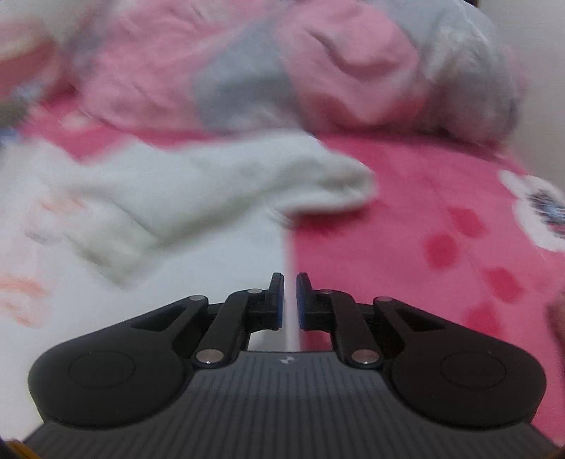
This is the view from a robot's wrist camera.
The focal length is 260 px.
the point at (135, 48) vs the point at (324, 202) nearer	The point at (324, 202)
closer one (the point at (316, 308), the point at (287, 54))	The point at (316, 308)
estimated 3D distance, the point at (135, 48) to the point at (316, 308)	72.4 cm
range to the point at (512, 262)	19.4 cm
